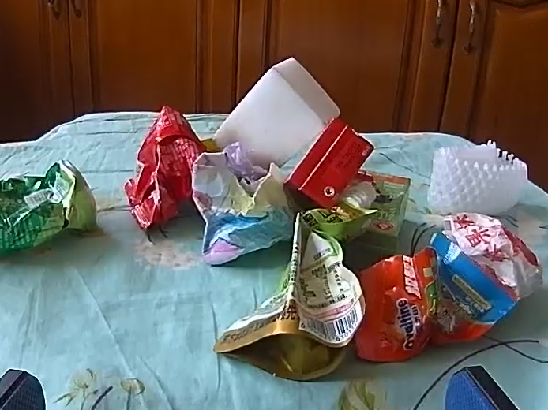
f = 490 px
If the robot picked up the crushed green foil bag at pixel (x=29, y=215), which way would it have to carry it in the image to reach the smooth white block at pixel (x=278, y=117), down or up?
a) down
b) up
b
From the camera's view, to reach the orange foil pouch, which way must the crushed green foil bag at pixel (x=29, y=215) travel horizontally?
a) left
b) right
b
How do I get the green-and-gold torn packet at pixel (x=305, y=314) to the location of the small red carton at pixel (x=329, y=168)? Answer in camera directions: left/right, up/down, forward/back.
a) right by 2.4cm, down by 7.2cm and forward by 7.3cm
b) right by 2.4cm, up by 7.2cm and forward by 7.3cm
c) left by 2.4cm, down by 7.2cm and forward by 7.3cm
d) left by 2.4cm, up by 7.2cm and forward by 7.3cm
b
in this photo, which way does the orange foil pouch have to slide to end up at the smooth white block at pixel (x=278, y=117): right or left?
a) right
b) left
b
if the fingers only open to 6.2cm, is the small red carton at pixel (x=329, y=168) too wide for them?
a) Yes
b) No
b
